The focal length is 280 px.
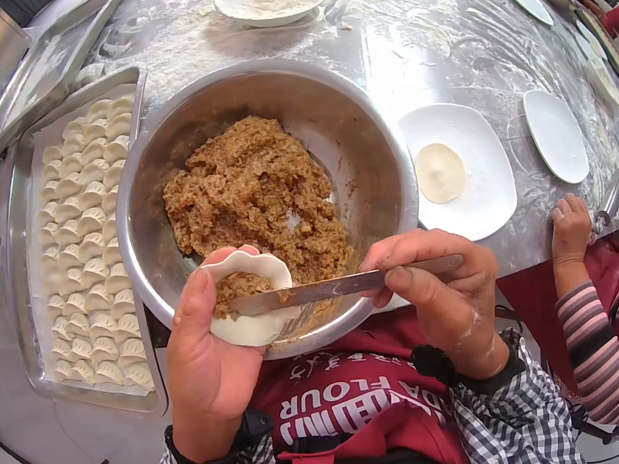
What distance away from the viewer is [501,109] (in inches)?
13.11

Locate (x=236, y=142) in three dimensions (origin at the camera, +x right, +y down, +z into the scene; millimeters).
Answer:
(-73, -89, 260)

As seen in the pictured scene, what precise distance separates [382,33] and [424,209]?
287mm

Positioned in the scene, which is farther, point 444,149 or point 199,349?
point 444,149

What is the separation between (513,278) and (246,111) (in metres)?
0.683

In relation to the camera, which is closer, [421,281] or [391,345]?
[421,281]

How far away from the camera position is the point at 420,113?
1.051ft

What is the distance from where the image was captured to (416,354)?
0.249 m

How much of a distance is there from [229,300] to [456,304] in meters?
0.144

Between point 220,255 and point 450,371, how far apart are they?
23.8 cm

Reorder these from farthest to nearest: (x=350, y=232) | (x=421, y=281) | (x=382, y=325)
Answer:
(x=382, y=325), (x=350, y=232), (x=421, y=281)

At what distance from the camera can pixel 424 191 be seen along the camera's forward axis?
0.998 ft

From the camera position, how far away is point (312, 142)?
314 millimetres

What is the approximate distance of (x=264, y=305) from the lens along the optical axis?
186mm

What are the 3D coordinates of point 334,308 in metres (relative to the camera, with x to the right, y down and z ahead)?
(0.022, 0.068, 0.241)

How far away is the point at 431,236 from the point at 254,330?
0.135m

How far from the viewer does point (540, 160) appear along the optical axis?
32.2cm

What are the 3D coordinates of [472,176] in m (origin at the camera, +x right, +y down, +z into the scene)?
(0.209, -0.074, 0.310)

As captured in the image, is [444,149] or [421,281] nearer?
[421,281]

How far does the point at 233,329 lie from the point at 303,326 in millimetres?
70

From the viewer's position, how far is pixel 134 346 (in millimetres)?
269

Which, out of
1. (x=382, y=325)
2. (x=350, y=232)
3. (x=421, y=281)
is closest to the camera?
(x=421, y=281)

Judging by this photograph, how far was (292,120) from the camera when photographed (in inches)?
12.38
